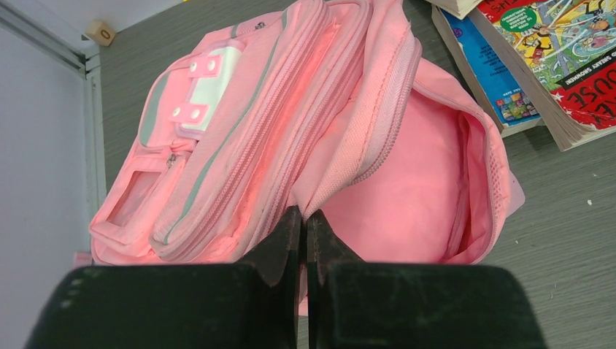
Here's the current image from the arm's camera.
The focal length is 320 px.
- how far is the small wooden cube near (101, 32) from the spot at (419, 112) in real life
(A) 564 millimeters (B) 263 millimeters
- (A)
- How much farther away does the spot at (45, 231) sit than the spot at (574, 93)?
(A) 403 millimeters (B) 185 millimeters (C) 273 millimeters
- (B)
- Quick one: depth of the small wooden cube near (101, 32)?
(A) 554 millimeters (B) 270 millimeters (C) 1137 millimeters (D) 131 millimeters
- (A)
